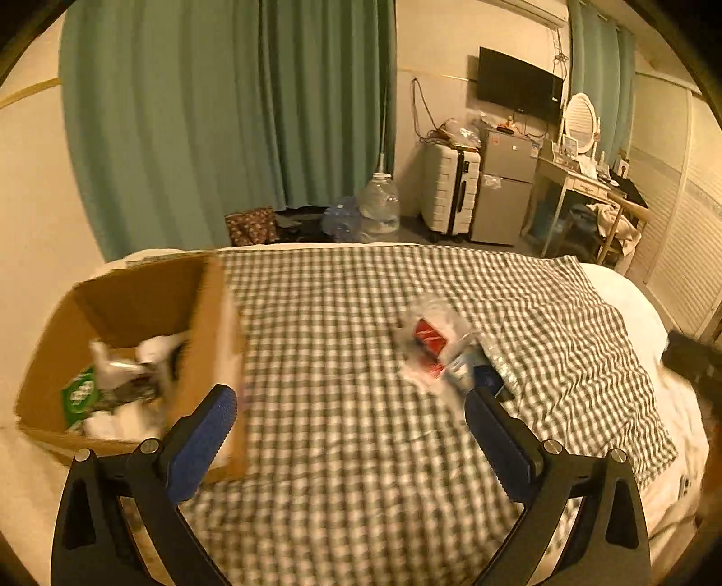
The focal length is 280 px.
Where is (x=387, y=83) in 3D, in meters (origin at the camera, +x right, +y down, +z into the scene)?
(0.245, -1.489, 1.381)

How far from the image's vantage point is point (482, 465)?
245mm

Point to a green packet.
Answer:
[81, 397]

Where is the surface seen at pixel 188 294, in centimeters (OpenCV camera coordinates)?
(-20.2, -1.8, 30.7)

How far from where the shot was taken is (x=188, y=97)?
750mm

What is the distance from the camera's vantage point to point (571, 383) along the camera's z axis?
0.965 feet

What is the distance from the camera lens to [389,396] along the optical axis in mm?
317

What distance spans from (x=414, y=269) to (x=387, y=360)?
195mm

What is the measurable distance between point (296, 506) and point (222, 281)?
0.821ft

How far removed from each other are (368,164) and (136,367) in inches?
77.31

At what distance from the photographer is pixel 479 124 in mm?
1380

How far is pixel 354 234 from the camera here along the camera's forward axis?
1598 millimetres

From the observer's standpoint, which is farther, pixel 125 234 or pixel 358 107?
pixel 358 107

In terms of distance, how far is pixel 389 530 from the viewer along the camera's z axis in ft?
0.66

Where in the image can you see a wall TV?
[518, 85]

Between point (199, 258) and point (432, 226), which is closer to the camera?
point (199, 258)

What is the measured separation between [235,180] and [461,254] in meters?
1.42

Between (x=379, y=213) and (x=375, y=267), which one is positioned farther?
(x=379, y=213)

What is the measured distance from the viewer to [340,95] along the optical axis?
1.48 m
